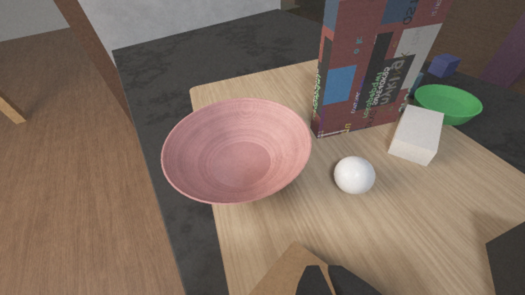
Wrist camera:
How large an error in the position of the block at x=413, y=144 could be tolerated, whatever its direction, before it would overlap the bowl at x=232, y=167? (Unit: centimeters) 10.2 cm
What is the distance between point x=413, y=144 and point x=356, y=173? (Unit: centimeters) 9.3 cm
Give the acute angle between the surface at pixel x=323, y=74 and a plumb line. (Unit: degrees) 1°
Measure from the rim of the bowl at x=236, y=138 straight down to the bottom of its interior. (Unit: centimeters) 4.1 cm
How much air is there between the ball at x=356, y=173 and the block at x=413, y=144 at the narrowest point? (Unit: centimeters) 5.5 cm
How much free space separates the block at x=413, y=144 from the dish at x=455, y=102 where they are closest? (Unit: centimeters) 0.7 cm
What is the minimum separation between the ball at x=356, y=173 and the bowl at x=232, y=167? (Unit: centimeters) 3.3 cm
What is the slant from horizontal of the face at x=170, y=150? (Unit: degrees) 52°
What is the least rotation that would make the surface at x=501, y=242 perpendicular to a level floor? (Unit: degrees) 0°
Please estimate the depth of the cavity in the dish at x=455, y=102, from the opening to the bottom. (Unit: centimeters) 1.4 cm
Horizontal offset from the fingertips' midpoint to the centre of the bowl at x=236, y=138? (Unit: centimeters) 15.9 cm
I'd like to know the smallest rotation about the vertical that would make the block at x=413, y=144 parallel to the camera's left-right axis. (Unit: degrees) 56°
